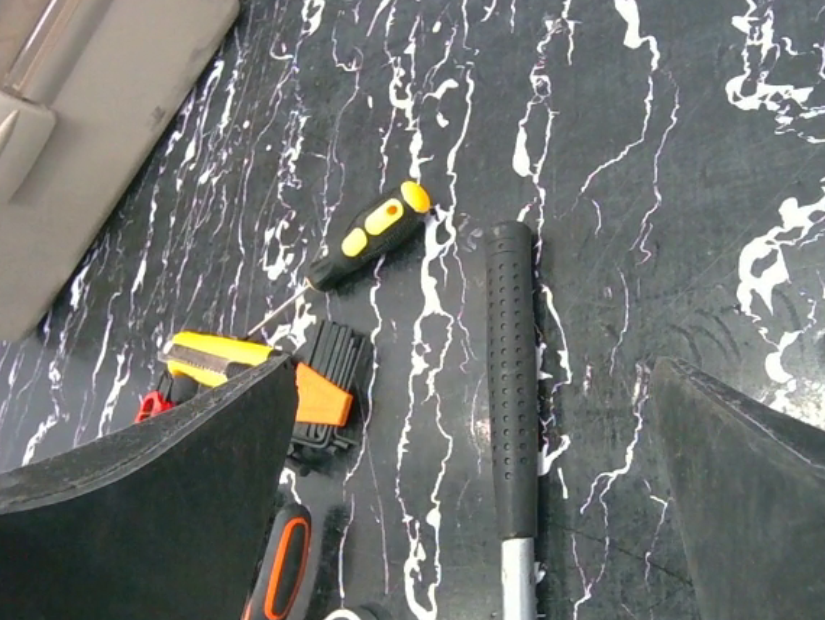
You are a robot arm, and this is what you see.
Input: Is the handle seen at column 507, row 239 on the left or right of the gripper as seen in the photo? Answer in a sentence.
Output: Horizontally, the handle seen at column 507, row 239 is offset from the gripper to the right.
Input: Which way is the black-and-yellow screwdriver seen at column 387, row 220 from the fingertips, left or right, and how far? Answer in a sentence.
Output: The side-to-side move that centers the gripper on the black-and-yellow screwdriver seen at column 387, row 220 is 4.1 centimeters to the left.
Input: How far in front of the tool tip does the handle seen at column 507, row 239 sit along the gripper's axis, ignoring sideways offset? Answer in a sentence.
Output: The handle seen at column 507, row 239 lies ahead of the gripper tips, along the gripper axis, by 10.6 centimeters.
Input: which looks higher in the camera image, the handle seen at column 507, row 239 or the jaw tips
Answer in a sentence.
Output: The handle seen at column 507, row 239 is higher in the camera image.
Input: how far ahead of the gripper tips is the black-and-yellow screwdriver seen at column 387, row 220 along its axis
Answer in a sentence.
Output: The forward distance from the fingertips along the gripper's axis to the black-and-yellow screwdriver seen at column 387, row 220 is 14.1 centimeters.
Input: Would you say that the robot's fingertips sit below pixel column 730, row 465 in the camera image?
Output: No.
